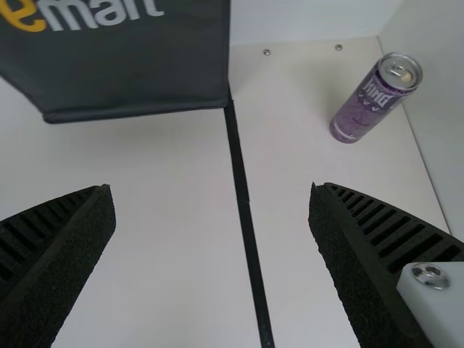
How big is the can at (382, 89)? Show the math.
Physical size: about 15.7 cm
Endpoints: (334, 137), (413, 59)
Apparent size = sqrt((413 - 334)^2 + (137 - 59)^2) = 111 px
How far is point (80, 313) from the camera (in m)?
0.37
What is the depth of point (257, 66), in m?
0.51
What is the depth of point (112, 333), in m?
0.37
